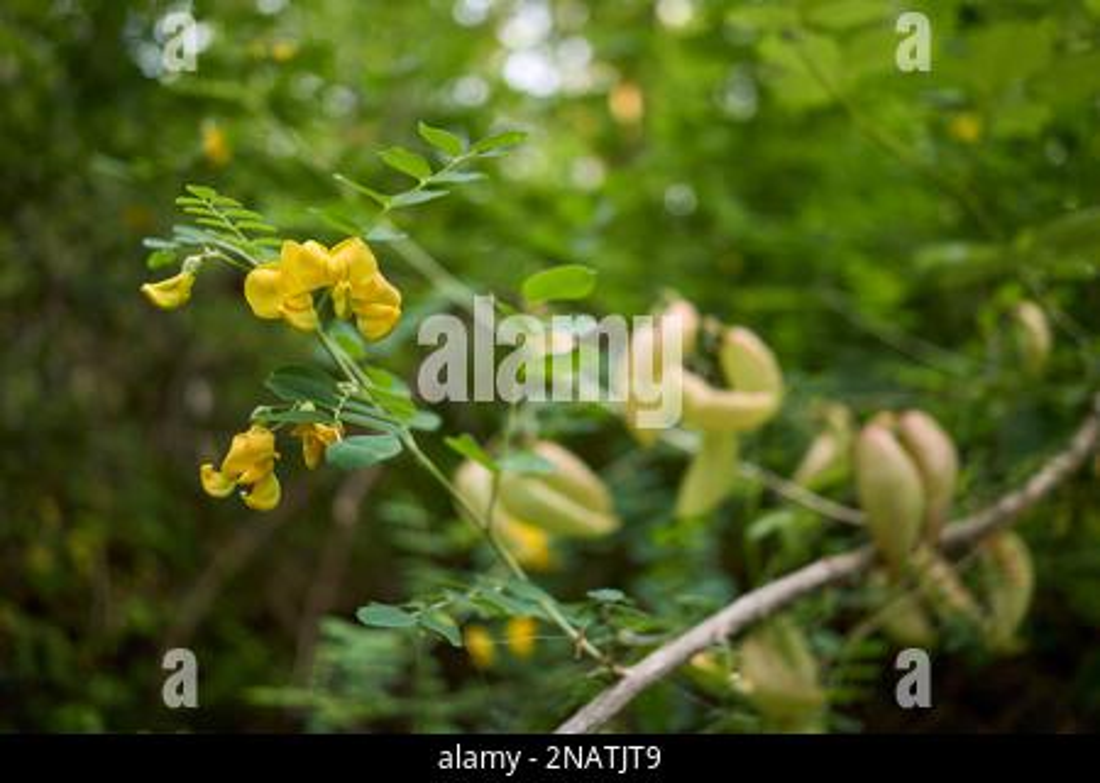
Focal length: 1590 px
### Kindly provide the distance between the inflated seed pod located at 888,493 and point 700,493. Give it in inches. Round it. Use a full sentence.
The actual distance between the inflated seed pod located at 888,493 and point 700,493 is close to 3 inches.

### I want to know how far the inflated seed pod located at 888,493 is from the camera. Give it in inches. Round it. Use a full sentence.
Relative to the camera, the inflated seed pod located at 888,493 sits at a depth of 22 inches.

### Give the depth of point 700,493 relative to the camera. Give it in inches. Round it. Use a full sentence.
The photo places point 700,493 at a depth of 24 inches.

### What is the distance between point 1069,3 and point 1093,578, measured point to point (inches)? Round it. Use a full sentence.
The Euclidean distance from point 1069,3 to point 1093,578 measures 10 inches.

### How far is point 1069,3 from me, looking through this camera (inches)? Round it. Use a full sentence.
Point 1069,3 lies at roughly 25 inches from the camera.

### At what distance from the camera does point 1079,184 appear (inches)? Round it. Use a full sentence.
From the lens, point 1079,184 is about 27 inches away.

